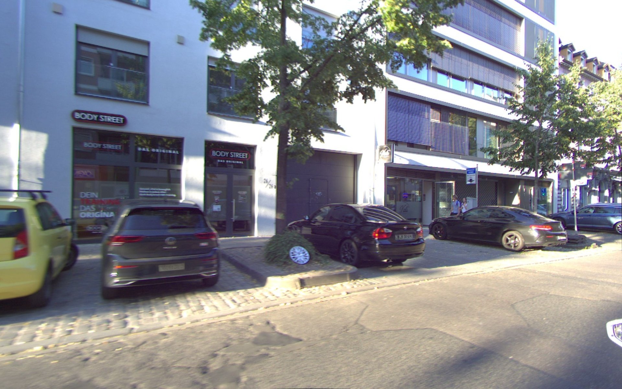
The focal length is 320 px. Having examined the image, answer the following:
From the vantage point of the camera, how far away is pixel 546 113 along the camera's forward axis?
1260cm

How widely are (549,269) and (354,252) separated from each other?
451 cm

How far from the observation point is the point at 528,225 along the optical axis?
9.99 metres

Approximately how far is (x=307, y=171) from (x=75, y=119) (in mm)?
8217

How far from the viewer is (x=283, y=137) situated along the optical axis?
731 cm

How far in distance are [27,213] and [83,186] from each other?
6224 mm

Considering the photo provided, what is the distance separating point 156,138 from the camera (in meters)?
10.6

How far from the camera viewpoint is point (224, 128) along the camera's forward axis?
11.6 meters

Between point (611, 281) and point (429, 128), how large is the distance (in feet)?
41.3

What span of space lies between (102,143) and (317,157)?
315 inches

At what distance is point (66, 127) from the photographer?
9254 mm

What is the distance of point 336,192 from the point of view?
1479 cm

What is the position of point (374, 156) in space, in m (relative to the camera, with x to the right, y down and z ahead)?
(2.91, -1.85, 15.15)

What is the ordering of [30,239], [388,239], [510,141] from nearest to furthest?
[30,239] < [388,239] < [510,141]

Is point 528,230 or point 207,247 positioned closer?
point 207,247

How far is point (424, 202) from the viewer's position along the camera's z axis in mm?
18829

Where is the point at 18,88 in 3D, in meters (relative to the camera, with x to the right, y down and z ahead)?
(-8.02, -2.82, 8.68)

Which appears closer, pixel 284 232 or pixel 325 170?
pixel 284 232

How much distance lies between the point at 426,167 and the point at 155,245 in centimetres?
1504

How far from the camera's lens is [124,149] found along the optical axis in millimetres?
10216

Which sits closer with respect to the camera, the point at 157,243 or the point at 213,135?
the point at 157,243

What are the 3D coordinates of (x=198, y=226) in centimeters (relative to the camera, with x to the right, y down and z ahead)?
(-182, 45, 504)

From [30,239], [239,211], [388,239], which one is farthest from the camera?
[239,211]
